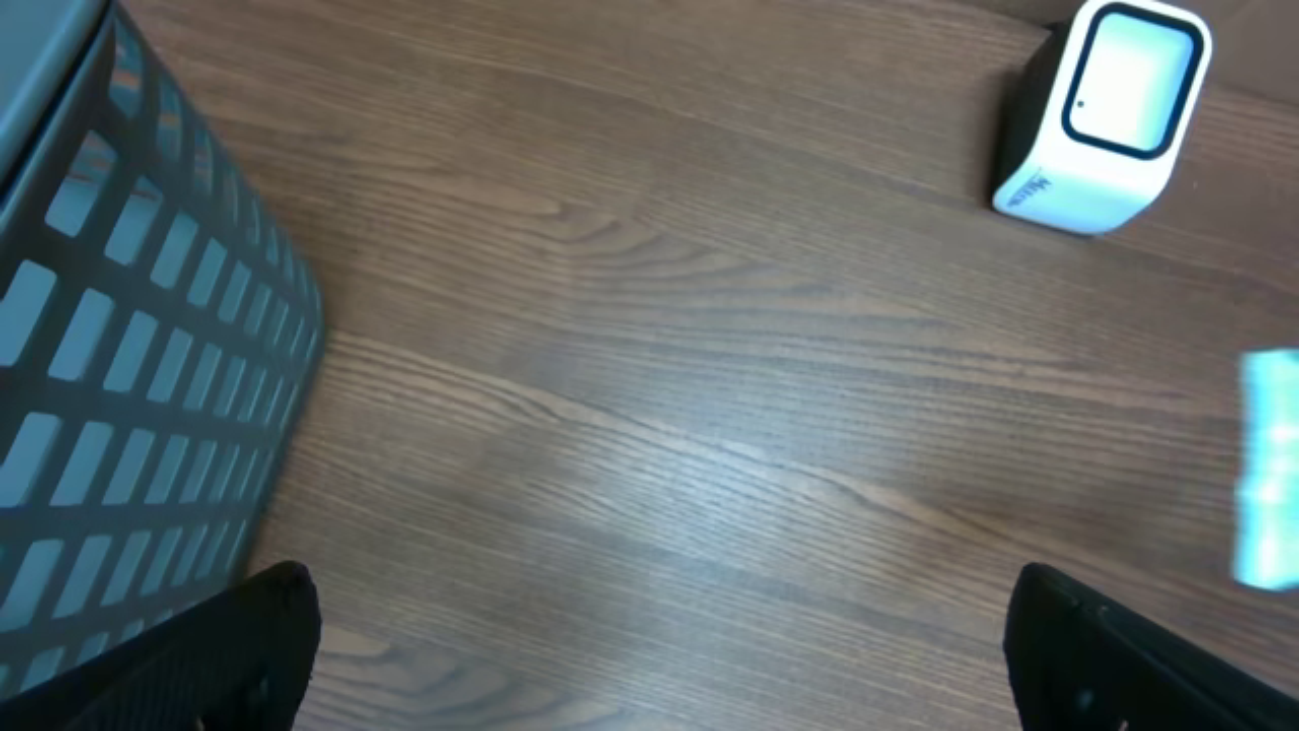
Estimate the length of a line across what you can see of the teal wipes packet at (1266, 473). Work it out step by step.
Real size ≈ 16.0 cm
Edges: (1266, 352), (1266, 589)
Apparent size = 589 - 352 = 237 px
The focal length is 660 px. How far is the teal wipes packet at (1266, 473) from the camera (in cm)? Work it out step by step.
Depth = focal length * real size / apparent size = 660 * 16.0 / 237 = 44.6 cm
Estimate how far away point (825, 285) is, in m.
0.435
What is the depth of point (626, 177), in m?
0.438
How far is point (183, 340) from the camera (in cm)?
24.0
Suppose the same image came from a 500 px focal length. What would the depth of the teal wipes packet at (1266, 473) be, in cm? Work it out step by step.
Depth = focal length * real size / apparent size = 500 * 16.0 / 237 = 33.8 cm
